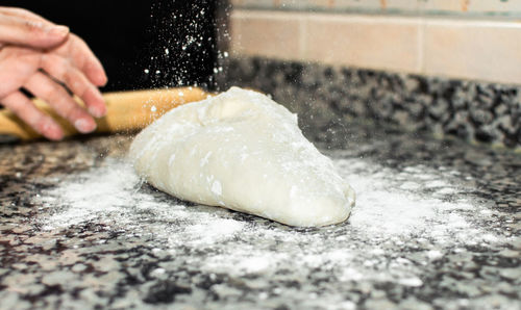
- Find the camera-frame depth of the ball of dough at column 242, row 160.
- 80.5 cm
